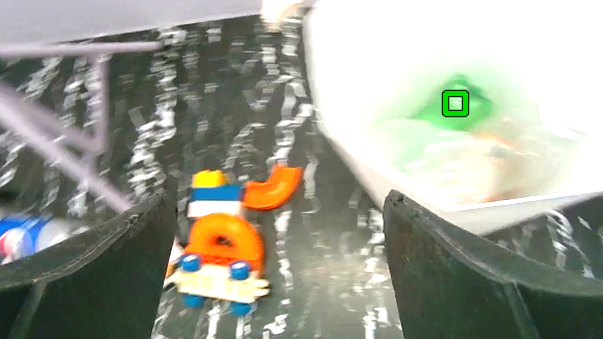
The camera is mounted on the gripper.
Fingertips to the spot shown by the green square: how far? 13.3 in
